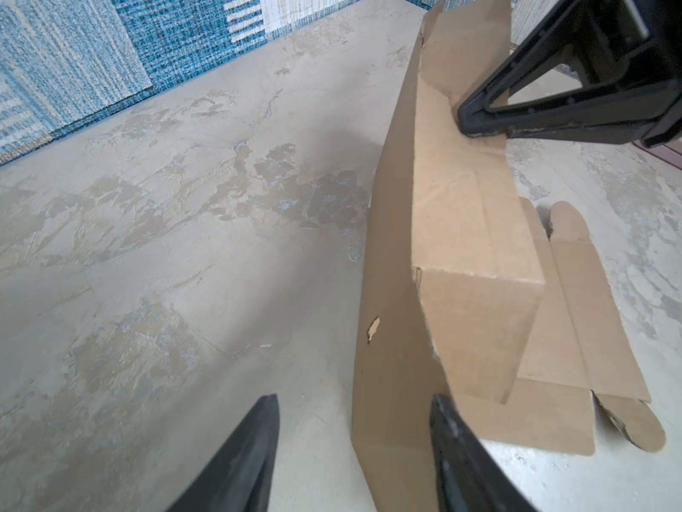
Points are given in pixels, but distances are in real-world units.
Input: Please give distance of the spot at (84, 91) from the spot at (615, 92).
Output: 49 centimeters
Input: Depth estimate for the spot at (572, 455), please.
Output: 21 centimeters
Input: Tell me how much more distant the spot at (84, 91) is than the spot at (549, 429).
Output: 14 centimeters
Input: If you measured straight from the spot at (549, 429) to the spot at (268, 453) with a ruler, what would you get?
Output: 23 centimeters
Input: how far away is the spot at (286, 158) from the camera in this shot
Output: 34 centimeters
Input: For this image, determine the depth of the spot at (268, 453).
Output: 9 centimeters
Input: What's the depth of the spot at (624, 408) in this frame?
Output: 21 centimeters
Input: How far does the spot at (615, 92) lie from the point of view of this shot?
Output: 11 centimeters
